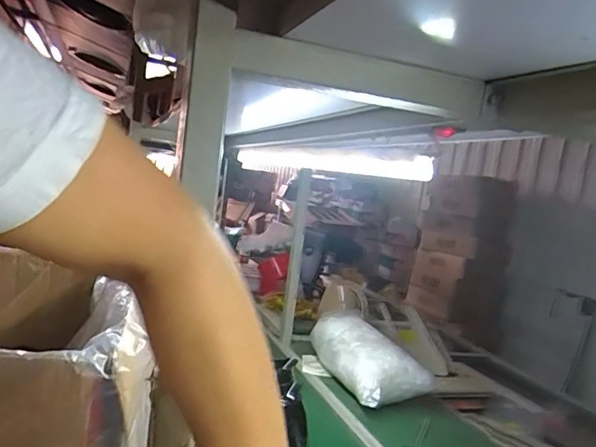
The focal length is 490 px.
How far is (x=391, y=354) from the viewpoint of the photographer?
1.388m

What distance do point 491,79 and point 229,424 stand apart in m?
0.346

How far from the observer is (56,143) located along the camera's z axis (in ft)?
0.711

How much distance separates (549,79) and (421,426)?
3.522 ft

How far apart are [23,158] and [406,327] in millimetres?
2081

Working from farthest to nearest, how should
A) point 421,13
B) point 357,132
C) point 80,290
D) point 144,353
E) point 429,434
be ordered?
point 429,434
point 80,290
point 357,132
point 144,353
point 421,13

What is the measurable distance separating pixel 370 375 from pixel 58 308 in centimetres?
81.4

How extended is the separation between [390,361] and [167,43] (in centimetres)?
108.9

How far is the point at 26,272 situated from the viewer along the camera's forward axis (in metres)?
1.036

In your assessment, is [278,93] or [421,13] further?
[278,93]

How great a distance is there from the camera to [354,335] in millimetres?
1460

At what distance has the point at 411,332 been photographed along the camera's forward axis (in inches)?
82.84

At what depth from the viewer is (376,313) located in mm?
2237

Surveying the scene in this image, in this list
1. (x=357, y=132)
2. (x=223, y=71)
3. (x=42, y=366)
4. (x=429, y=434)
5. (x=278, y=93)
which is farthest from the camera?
(x=429, y=434)

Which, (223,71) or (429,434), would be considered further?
(429,434)

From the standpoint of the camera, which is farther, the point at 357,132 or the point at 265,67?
the point at 357,132

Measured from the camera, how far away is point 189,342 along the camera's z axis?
0.269 m

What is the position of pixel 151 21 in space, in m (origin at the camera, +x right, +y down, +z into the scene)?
(-0.147, -0.202, 0.480)

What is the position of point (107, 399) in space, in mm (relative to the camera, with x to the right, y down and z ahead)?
(-210, 194, 526)

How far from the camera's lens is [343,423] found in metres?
1.260

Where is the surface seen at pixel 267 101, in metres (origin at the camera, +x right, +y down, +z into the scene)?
(-0.057, -0.226, 0.904)

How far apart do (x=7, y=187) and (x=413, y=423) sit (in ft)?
4.158

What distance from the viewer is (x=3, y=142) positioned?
199 millimetres
